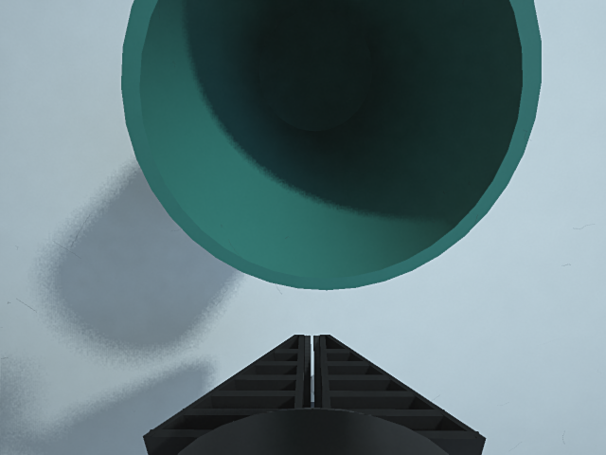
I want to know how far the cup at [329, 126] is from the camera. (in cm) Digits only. 15.6
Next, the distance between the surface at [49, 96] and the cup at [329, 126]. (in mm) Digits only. 113
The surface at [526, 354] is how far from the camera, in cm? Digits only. 21.6
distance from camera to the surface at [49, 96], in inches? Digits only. 6.1
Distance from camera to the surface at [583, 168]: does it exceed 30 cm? no
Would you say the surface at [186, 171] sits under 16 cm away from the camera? yes
